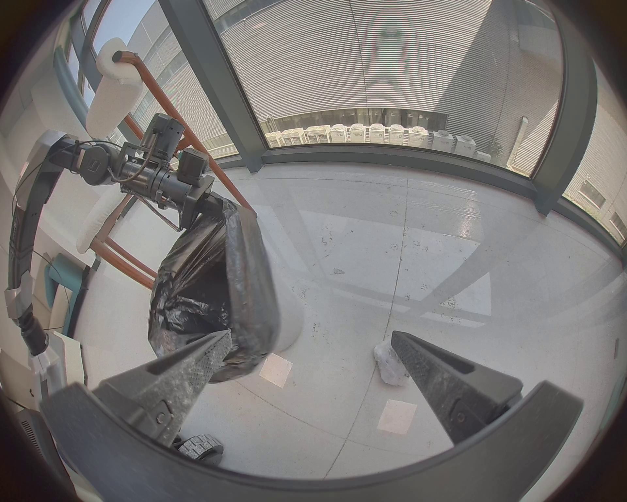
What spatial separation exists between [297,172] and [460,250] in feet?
2.410

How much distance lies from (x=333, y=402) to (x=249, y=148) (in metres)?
1.062

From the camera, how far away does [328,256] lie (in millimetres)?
498

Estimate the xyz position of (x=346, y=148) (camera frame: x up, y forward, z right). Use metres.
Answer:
(0.466, 0.686, 0.153)

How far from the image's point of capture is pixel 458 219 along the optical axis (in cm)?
44.1

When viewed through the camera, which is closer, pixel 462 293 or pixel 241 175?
pixel 462 293

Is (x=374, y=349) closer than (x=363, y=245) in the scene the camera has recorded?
Yes

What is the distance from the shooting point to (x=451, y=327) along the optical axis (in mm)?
312

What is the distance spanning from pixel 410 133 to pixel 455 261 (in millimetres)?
545

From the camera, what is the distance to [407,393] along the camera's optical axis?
0.271m

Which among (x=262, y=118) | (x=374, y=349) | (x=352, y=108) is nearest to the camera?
(x=374, y=349)

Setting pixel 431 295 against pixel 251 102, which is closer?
pixel 431 295

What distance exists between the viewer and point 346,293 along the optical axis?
1.403ft

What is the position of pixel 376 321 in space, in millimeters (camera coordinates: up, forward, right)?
(-172, 373, 153)

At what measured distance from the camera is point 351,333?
1.230 ft

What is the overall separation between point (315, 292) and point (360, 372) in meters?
0.231

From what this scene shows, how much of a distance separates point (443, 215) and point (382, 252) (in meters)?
0.265

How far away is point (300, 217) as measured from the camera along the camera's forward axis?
60.4 centimetres

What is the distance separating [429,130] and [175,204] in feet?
2.806

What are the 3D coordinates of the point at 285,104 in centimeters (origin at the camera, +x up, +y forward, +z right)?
(68.0, 62.8, -12.6)

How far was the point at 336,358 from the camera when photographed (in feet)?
1.158

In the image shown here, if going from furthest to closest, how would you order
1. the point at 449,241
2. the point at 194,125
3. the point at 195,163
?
the point at 194,125 > the point at 449,241 > the point at 195,163

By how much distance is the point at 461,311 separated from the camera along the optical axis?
1.052 feet
